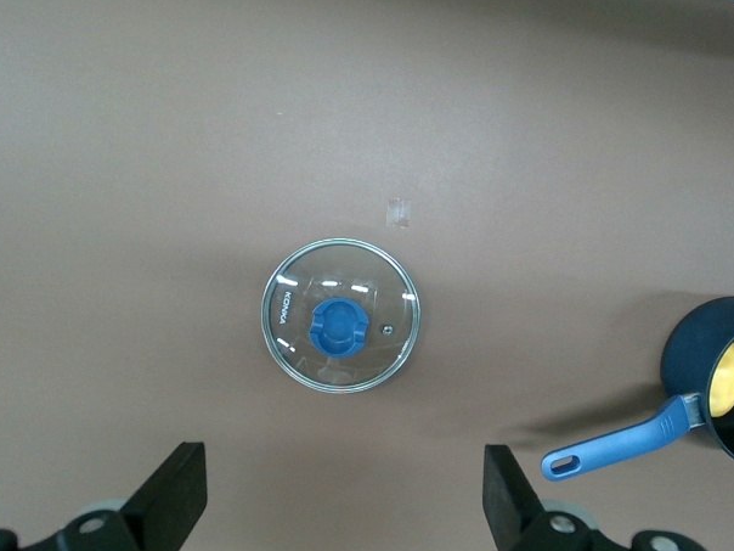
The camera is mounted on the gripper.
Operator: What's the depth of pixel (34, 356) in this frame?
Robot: About 52.7 centimeters.
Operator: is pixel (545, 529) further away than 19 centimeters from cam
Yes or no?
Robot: No.
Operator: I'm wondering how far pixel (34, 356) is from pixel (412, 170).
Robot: About 46.4 centimeters.
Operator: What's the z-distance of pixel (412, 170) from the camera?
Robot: About 49.4 centimeters.
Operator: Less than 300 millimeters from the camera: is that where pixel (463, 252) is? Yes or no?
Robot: No.
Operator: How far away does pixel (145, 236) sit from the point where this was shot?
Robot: About 50.6 centimeters.
